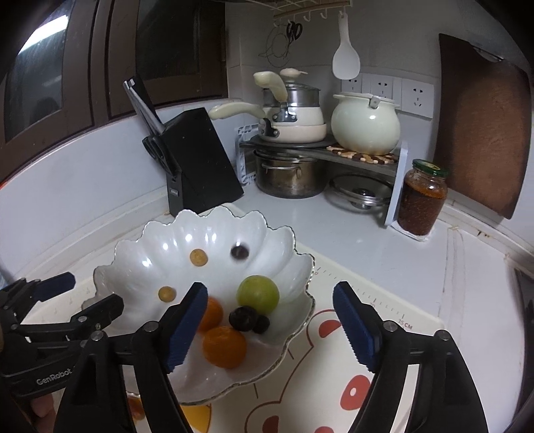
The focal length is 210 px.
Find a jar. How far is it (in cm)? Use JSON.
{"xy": [423, 196], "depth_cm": 30.6}
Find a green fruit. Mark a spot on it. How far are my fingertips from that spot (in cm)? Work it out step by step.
Where the fingertips would meet: pixel (271, 285), depth ≈ 12.9 cm
Green fruit: pixel (258, 292), depth ≈ 21.0 cm
Ahead = object depth − fingertip depth = 21.0 − 12.9 = 8.1 cm
Right of the fingertips ≈ -1.3 cm
Down from the fingertips ≈ 3.0 cm
Total distance = √(ahead² + right² + down²) = √(8.1² + (-1.3)² + 3.0²) = 8.7 cm
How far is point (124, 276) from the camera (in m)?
0.240
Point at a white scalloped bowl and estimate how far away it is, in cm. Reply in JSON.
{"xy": [153, 262], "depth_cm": 28.4}
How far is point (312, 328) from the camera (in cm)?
22.2
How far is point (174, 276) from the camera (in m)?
0.285
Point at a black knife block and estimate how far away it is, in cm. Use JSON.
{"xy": [206, 181], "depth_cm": 40.7}
